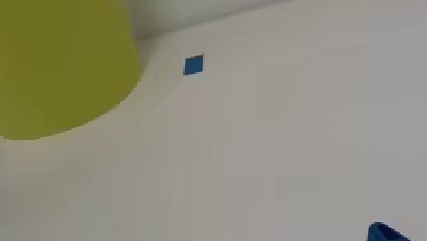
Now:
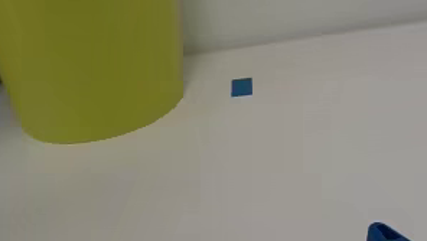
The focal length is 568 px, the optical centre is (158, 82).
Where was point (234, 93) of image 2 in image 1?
[186, 71]
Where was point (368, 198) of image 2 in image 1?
[300, 158]
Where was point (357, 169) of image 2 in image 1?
[292, 132]
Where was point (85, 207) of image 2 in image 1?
[49, 196]
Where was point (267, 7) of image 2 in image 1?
out of view
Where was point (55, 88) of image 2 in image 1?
[14, 89]
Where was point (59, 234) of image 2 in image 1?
[25, 224]
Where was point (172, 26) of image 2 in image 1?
[120, 16]
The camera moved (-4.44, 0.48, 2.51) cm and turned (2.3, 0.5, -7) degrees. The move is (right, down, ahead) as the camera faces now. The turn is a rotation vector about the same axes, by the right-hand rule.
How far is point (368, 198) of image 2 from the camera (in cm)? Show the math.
In image 1: (300, 158)
Lens distortion: small
With the camera's turn undone = (300, 158) rotated by (-2.3, -0.5, 7) degrees = (284, 198)
Disparity in x = 284 − 368 = -84 px
Pixels from centre = 284 − 158 = 126 px
Depth = (focal length × move right − pixels from centre × move ahead) ÷ disparity = (568 × (-4.44) − 126 × 2.51) ÷ (-84) = (-2521.92 − 316.26) ÷ (-84) = -2838.18 ÷ (-84) = 33.8 cm
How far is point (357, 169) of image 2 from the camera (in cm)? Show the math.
In image 1: (292, 132)
Lens distortion: small
With the camera's turn undone = (292, 132) rotated by (-2.3, -0.5, 7) degrees = (279, 171)
Disparity in x = 279 − 357 = -78 px
Pixels from centre = 279 − 158 = 121 px
Depth = (focal length × move right − pixels from centre × move ahead) ÷ disparity = (568 × (-4.44) − 121 × 2.51) ÷ (-78) = (-2521.92 − 303.71) ÷ (-78) = -2825.63 ÷ (-78) = 36.2 cm
